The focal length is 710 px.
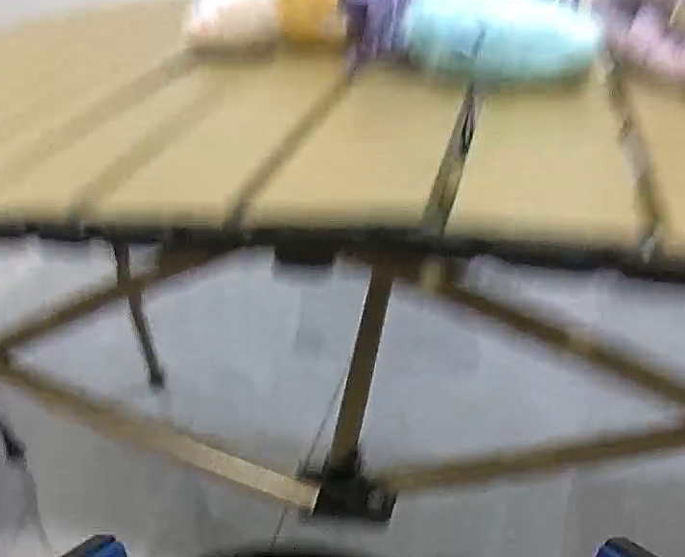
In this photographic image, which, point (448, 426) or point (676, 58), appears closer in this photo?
point (676, 58)

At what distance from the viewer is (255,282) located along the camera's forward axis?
116.0 centimetres

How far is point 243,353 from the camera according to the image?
99.4 centimetres

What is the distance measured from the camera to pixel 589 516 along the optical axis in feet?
2.254

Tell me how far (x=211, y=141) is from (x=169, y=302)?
90.4cm

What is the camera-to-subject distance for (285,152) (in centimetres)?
25.0

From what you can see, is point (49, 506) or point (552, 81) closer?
point (552, 81)

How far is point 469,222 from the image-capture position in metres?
0.190

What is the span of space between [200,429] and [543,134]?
0.712m

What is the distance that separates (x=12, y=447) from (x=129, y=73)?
625mm

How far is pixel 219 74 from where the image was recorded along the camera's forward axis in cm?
36.9

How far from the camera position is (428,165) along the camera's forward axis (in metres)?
0.225

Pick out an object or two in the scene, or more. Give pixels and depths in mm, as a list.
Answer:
- tan slatted folding table (362, 155): 239 mm

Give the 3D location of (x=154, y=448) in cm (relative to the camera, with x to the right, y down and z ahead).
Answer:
(-9.7, 8.6, 35.1)

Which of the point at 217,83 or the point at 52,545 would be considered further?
the point at 52,545

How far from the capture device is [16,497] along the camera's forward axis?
79.0cm

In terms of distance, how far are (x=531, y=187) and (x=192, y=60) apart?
0.275 metres

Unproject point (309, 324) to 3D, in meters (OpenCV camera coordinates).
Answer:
(-0.048, 0.066, 1.041)
